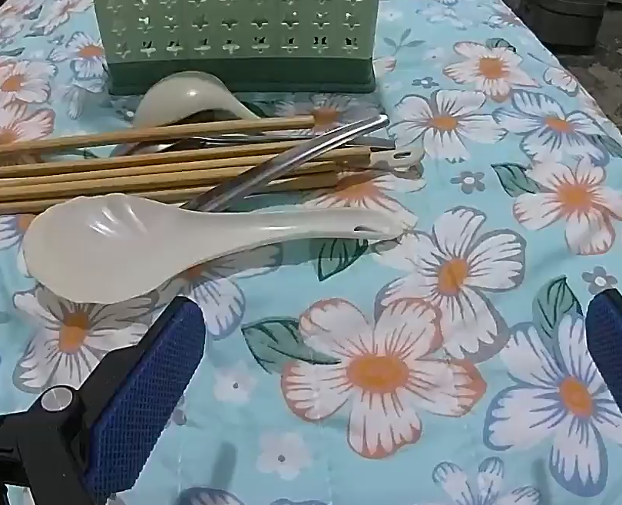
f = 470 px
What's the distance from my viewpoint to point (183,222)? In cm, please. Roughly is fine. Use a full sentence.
From where the picture was taken, point (183,222) is about 21 centimetres away.
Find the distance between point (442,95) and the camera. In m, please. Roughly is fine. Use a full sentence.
Point (442,95) sits 0.27 metres from the camera.
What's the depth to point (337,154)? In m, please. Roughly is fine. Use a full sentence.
Relative to the camera, point (337,154) sits at a depth of 0.23 metres.
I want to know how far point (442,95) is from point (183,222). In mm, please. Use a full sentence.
The distance of point (442,95) from point (183,222) is about 173 millimetres.
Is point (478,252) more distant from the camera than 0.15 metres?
yes
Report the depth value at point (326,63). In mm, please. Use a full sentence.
The camera is separated from point (326,63) by 275 millimetres.
